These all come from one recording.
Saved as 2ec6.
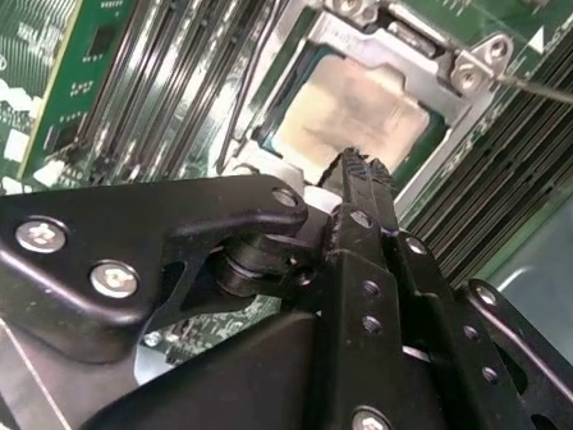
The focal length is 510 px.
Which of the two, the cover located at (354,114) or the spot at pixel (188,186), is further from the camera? Probably the cover located at (354,114).
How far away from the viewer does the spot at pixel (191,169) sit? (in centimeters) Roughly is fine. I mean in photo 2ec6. It's about 19 centimeters away.
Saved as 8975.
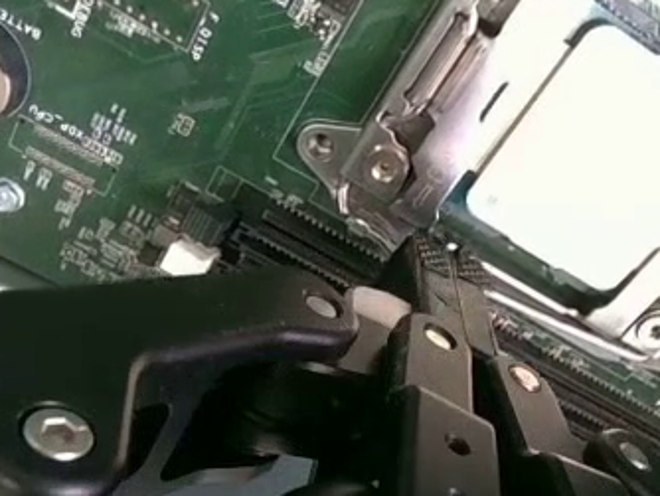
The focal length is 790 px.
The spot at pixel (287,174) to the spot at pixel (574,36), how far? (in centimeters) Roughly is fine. It's about 6 centimeters.
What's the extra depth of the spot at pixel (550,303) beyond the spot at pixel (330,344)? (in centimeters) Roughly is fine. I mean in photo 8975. Roughly 6 centimeters.
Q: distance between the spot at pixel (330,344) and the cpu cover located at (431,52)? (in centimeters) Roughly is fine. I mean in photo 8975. I'd say 6 centimeters.
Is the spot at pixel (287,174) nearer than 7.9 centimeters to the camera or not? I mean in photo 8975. No.
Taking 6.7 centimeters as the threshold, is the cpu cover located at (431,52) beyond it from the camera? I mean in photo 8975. Yes.
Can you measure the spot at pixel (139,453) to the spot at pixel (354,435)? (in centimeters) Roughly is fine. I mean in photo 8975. approx 3 centimeters
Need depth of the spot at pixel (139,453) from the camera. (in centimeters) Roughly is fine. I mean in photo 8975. The depth is 9 centimeters.
